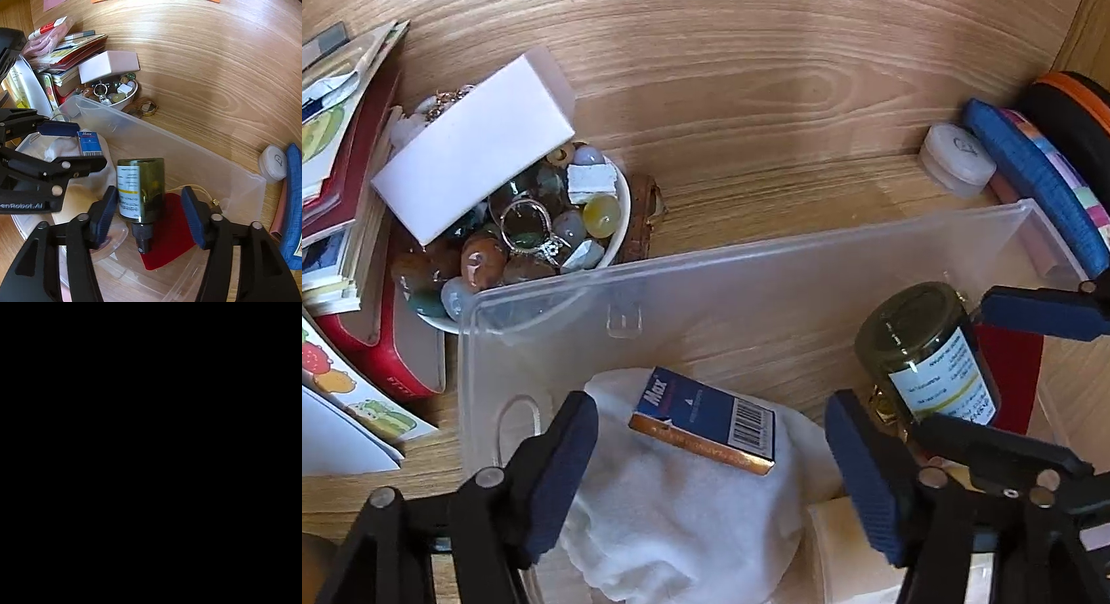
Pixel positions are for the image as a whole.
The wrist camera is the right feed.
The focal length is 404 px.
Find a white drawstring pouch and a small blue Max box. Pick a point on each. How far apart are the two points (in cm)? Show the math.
White drawstring pouch: at (686, 533), depth ≈ 9.7 cm
Small blue Max box: at (706, 419), depth ≈ 12.1 cm
Gap in the image plane ≈ 2.7 cm
Depth gap = 12.1 - 9.7 = 2.4 cm
Total distance = sqrt(gap in the image plane^2 + depth gap^2) = sqrt(2.7^2 + 2.4^2) = 3.6 cm
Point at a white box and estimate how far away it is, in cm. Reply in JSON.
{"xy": [477, 166], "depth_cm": 11.1}
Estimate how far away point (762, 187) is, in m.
0.252
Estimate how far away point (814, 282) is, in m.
0.151
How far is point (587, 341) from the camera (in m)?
0.150
